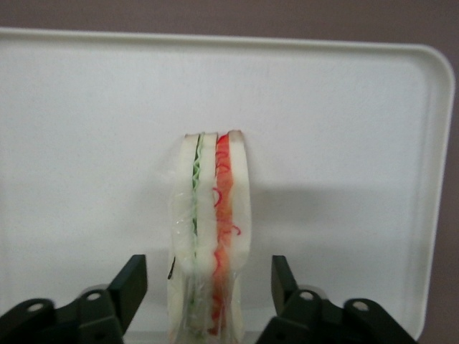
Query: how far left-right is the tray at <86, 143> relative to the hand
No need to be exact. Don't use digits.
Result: left four inches
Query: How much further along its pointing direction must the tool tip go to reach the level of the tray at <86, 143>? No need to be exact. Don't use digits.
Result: three inches
